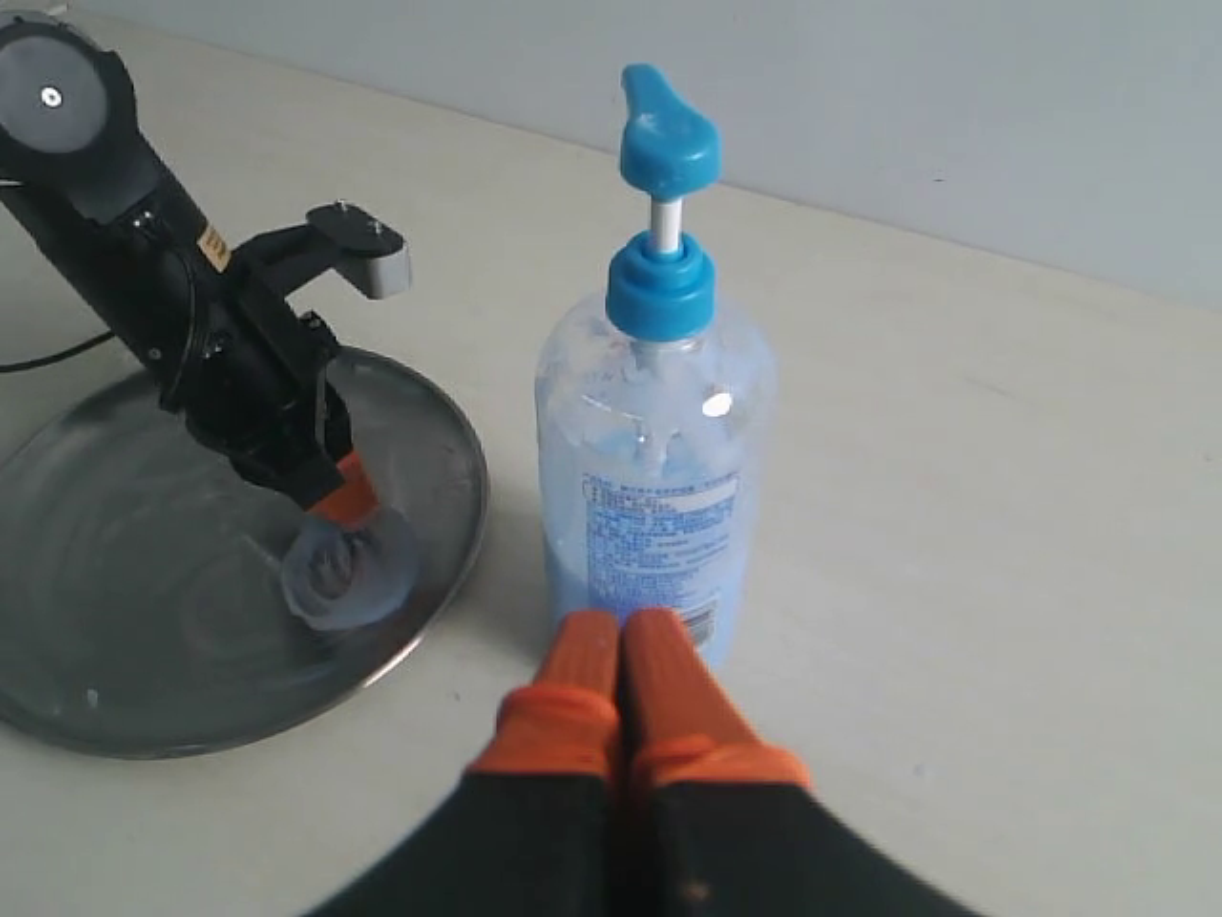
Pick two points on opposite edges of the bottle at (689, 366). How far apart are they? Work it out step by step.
True size ≈ 8.2 cm
Opposite edges: (546, 342), (776, 381)
Size in pixels = √((776 − 546)² + (381 − 342)²) = 233 px
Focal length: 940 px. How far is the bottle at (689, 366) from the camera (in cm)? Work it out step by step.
Distance from the camera = focal length × true size / size in pixels = 940 × 8.2 / 233 = 33.1 cm
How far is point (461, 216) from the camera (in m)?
0.687
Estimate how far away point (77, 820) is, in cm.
39.2
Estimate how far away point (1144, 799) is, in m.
0.401
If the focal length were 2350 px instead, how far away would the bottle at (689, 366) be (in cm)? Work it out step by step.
Distance from the camera = focal length × true size / size in pixels = 2350 × 8.2 / 233 = 82.7 cm
